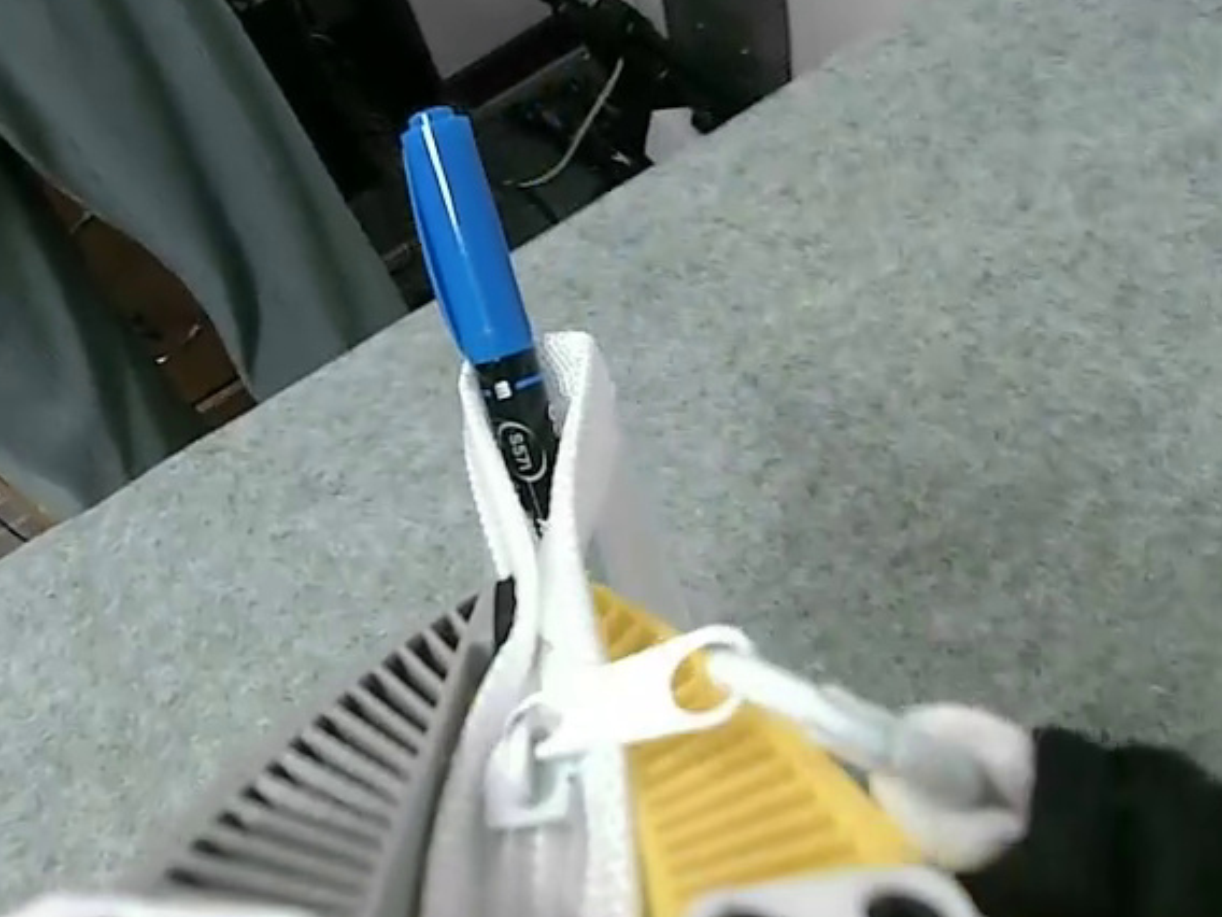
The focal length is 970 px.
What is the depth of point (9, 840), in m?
0.371
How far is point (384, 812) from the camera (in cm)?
9.1
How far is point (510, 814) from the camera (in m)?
0.104
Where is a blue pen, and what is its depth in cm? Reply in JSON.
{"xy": [448, 188], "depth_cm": 14.7}
